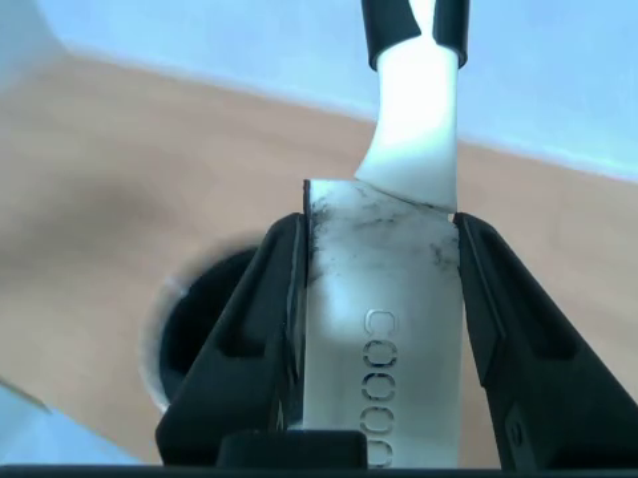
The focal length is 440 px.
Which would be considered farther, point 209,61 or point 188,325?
point 209,61

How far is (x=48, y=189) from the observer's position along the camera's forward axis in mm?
786

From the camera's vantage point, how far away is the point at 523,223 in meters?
0.576

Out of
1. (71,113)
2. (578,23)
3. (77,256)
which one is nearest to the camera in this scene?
(578,23)

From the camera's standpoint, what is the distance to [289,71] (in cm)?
73.9

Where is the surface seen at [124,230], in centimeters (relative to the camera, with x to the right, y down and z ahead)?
(-29.8, -1.3, 68.5)

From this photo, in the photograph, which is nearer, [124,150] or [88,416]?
[88,416]

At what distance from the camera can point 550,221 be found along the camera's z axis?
57.7 cm

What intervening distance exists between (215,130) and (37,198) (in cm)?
32.3

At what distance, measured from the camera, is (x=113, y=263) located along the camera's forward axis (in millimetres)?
638

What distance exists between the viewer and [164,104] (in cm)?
87.2

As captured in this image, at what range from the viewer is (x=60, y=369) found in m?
0.528

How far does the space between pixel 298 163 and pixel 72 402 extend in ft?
1.510

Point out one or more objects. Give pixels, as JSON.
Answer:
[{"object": "white knife", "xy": [384, 319]}]

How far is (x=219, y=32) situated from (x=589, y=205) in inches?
25.88

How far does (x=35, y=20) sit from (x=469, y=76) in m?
0.893

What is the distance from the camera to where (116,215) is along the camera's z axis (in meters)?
0.710

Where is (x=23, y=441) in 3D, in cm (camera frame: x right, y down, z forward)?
(-79.7, 54.9, 121.7)
